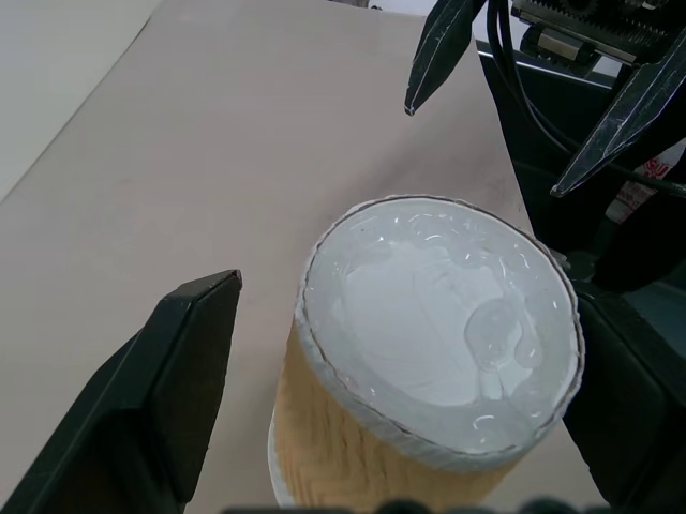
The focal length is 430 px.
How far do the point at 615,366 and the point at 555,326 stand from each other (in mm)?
11

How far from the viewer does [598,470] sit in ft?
0.228

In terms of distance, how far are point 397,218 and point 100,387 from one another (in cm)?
6.3

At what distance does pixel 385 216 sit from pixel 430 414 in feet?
0.139

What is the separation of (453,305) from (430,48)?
0.115 m

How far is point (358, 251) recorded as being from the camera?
87 millimetres

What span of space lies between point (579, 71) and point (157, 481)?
0.198m

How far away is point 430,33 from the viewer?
0.157 meters

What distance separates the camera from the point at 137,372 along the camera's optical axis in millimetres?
62

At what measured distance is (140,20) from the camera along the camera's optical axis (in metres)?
0.494

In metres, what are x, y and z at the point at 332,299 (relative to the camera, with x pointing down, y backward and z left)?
(0.008, -0.078, 0.002)

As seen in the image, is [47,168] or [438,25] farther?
[47,168]

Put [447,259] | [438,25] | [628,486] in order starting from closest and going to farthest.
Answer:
1. [628,486]
2. [447,259]
3. [438,25]

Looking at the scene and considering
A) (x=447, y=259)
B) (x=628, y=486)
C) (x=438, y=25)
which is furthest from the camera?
(x=438, y=25)

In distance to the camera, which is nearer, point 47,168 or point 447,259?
point 447,259

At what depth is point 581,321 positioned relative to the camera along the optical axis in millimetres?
78

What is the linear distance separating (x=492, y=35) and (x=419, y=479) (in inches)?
8.08

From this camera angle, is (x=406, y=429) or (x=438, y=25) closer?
(x=406, y=429)

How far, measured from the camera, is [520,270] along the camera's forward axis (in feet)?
0.274

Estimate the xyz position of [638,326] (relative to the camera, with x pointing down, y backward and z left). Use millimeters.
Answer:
(11, -70, -49)

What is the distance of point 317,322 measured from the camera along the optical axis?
0.074m

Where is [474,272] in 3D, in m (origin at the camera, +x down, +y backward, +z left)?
(0.003, -0.085, -0.026)

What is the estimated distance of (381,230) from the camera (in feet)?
0.296
